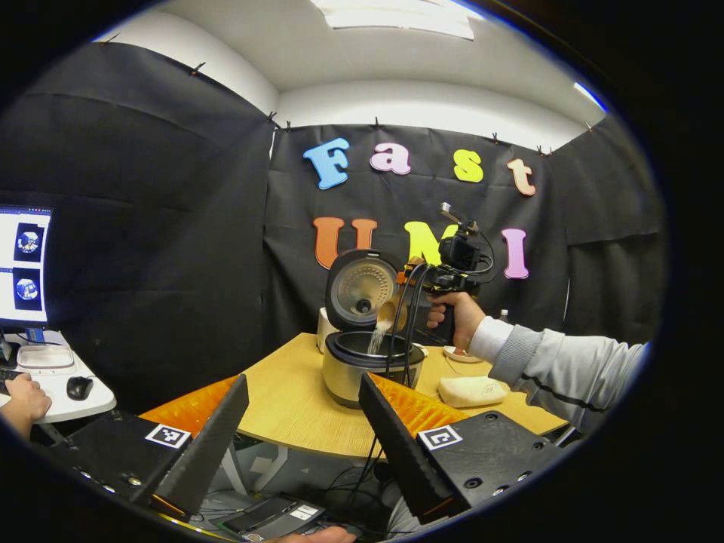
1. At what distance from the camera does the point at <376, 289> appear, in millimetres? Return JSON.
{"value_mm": 612}
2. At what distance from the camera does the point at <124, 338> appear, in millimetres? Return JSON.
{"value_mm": 468}
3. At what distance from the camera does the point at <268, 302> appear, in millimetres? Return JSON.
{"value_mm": 1117}
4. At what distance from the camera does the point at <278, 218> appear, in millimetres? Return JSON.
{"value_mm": 1138}
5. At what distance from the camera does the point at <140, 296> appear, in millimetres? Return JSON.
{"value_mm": 544}
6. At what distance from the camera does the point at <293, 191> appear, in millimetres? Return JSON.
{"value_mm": 1183}
